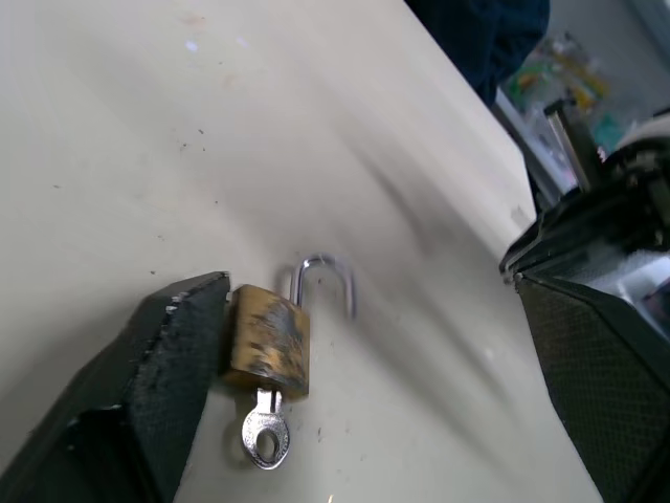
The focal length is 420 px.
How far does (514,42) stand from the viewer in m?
0.74

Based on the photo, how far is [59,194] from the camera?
91mm

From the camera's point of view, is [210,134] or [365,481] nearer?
[365,481]

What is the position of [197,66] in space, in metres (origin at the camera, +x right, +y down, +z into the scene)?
(-0.051, -0.069, 0.151)

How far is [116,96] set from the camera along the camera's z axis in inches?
4.58

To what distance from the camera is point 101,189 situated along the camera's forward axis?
9.9cm

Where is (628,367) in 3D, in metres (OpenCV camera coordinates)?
(0.046, 0.018, 0.064)

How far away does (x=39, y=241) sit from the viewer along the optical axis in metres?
0.08

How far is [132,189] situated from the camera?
0.10 m

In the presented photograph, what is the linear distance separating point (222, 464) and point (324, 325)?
0.165 ft

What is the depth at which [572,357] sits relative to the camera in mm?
78

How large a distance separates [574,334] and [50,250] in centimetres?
10.6

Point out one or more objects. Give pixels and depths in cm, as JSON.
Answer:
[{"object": "small silver key", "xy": [264, 436], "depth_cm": 9.2}, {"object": "brass padlock", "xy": [271, 341], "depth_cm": 9.8}]

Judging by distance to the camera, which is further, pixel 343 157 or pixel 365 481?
pixel 343 157

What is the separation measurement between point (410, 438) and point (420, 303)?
0.06 metres

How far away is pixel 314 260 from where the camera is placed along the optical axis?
13.7 centimetres

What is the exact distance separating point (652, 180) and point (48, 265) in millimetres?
201

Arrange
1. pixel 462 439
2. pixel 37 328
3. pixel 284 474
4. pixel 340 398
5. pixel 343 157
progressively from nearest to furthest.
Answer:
pixel 37 328 → pixel 284 474 → pixel 340 398 → pixel 462 439 → pixel 343 157
